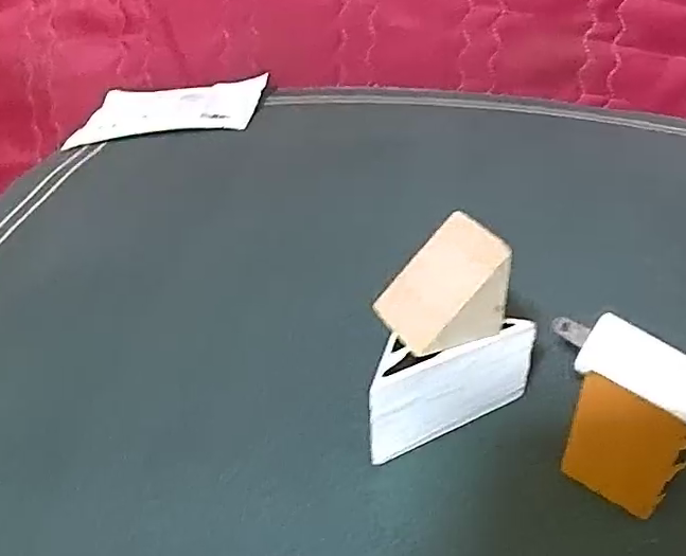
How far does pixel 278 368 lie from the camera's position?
22.8 centimetres

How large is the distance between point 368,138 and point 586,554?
326 millimetres

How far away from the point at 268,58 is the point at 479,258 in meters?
0.42

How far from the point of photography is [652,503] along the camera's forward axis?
15.4 centimetres

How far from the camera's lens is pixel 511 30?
0.51m

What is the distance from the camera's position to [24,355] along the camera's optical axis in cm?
25.0

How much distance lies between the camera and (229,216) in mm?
337

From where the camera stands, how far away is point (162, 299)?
10.78 inches

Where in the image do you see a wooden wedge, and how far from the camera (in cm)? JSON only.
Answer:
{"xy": [444, 288], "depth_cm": 18.4}

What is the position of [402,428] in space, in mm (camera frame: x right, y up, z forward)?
(17, -43, 182)

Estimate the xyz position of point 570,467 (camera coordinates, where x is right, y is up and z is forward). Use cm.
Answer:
(6.4, -5.3, 17.1)

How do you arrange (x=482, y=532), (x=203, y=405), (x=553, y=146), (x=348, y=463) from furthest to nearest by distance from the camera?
(x=553, y=146) → (x=203, y=405) → (x=348, y=463) → (x=482, y=532)

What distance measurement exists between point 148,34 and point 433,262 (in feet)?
1.53

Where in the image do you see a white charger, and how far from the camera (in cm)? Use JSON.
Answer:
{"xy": [651, 370], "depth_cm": 17.5}

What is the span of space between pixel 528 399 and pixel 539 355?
0.03 m

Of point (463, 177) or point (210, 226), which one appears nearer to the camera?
point (210, 226)

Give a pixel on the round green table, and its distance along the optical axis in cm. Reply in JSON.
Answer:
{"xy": [105, 458], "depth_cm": 19.7}

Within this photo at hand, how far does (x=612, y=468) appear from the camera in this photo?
0.527 feet

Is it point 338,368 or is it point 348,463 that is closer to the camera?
point 348,463

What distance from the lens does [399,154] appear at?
40.1 cm

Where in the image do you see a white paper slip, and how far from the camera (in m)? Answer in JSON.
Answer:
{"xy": [169, 108], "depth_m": 0.495}
